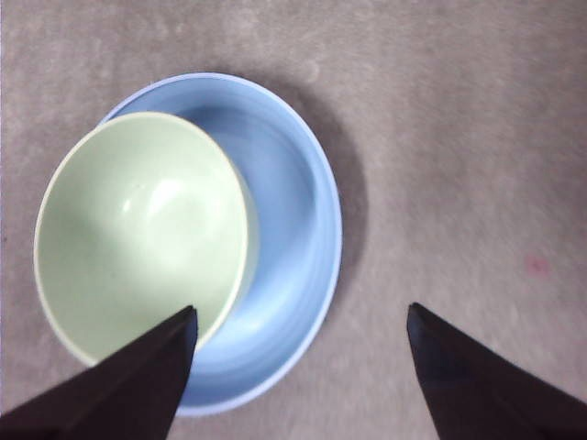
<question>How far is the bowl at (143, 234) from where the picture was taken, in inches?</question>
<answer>Somewhere near 11.3 inches.</answer>
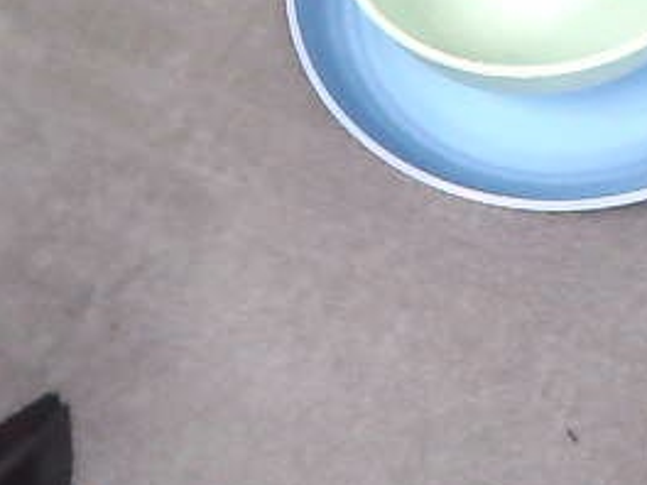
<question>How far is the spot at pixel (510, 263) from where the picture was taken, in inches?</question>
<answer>Somewhere near 14.5 inches.</answer>
